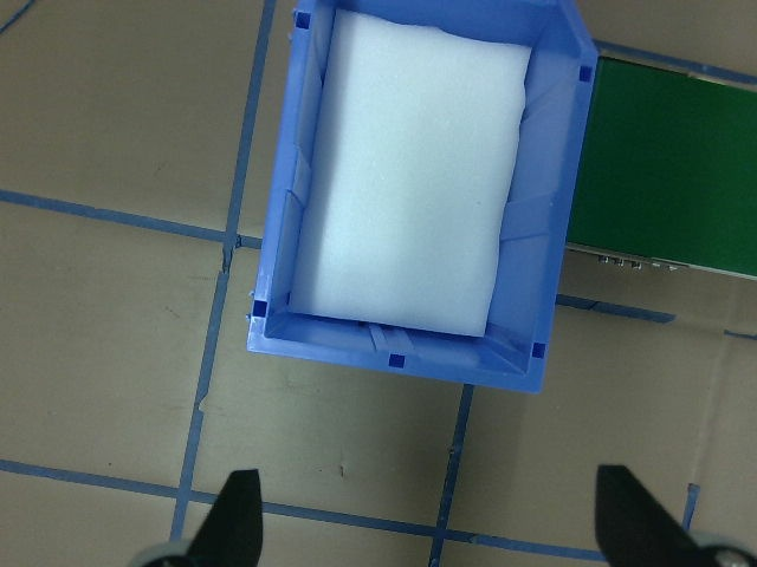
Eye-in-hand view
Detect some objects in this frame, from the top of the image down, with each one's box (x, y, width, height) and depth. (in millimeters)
blue plastic bin: [247, 0, 350, 392], 396 mm
white foam sheet: [290, 11, 240, 324], 457 mm
green board: [568, 58, 189, 217], 435 mm

